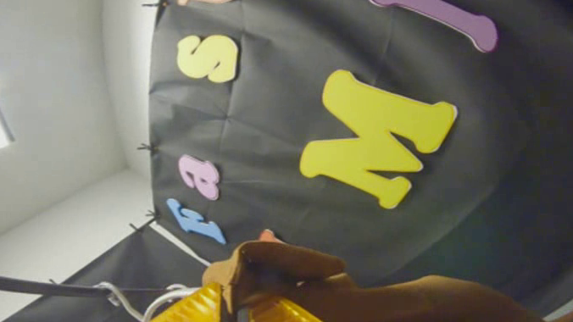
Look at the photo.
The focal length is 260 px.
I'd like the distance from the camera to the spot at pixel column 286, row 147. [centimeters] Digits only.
68.2
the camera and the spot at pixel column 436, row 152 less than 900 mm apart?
Yes
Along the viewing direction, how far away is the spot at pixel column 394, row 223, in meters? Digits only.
0.606
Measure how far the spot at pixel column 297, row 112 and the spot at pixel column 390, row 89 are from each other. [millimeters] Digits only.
243
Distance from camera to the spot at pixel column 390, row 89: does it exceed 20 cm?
Yes
